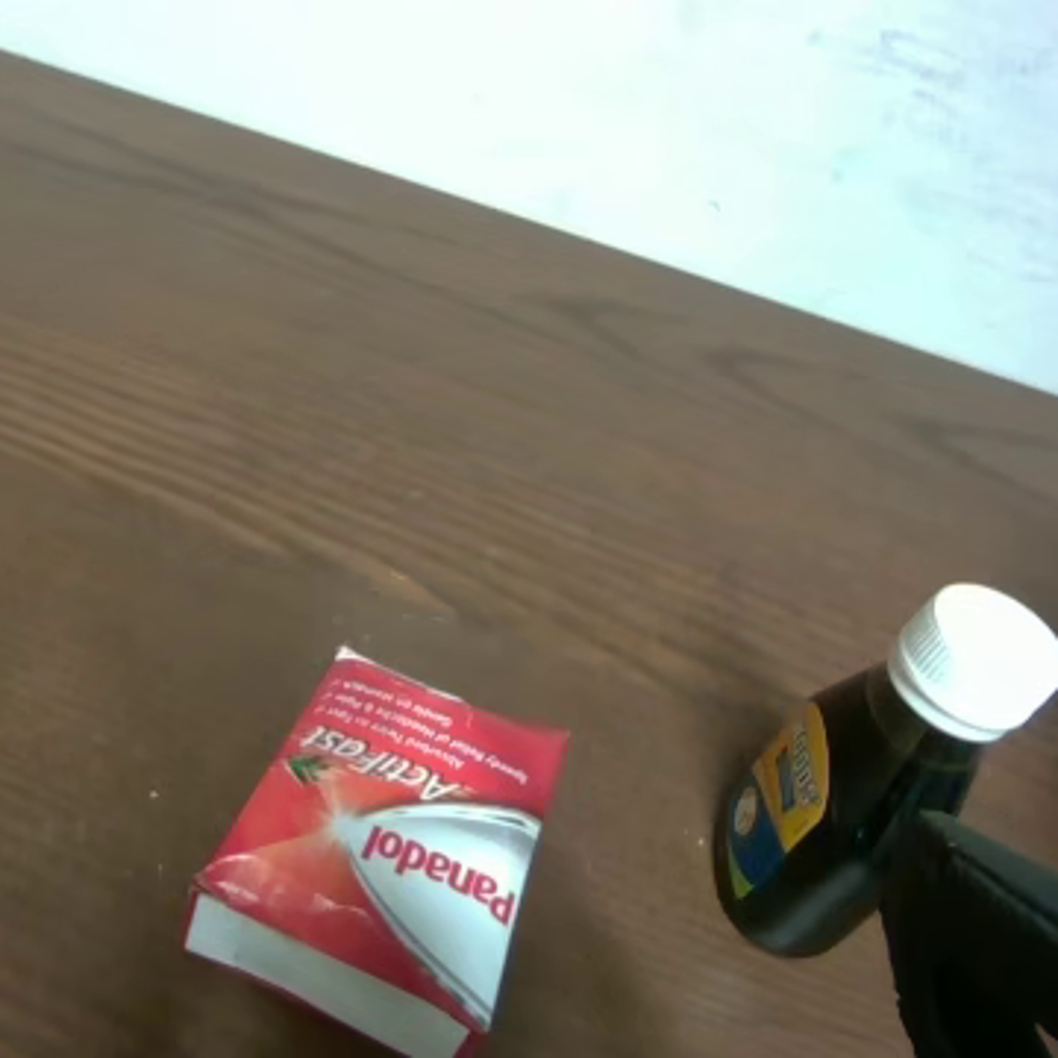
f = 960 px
- Grasp planning: width of the white cap, in centimetres?
- 3.0 centimetres.
- What's the range from the camera to the white cap, in centimetres?
- 20.2 centimetres.
- what is distance of the dark bottle to the camera
I need it in centimetres.
- 22.3 centimetres.
